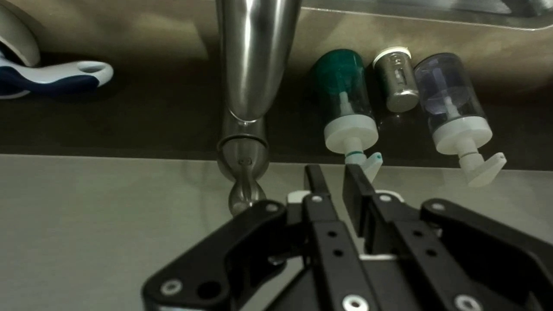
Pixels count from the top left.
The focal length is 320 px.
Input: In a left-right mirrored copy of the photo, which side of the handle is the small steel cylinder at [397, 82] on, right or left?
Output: Left.
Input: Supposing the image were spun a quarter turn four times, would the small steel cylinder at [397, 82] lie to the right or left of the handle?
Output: Right.
